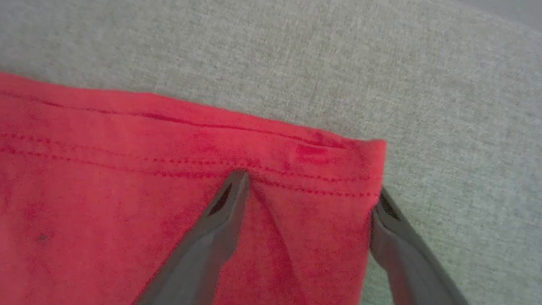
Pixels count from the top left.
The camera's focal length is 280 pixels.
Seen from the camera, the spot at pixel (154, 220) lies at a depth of 11 cm.
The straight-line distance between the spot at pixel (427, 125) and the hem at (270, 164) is 7 cm.
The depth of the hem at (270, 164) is 11 cm.
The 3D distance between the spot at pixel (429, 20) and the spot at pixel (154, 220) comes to 15 cm.
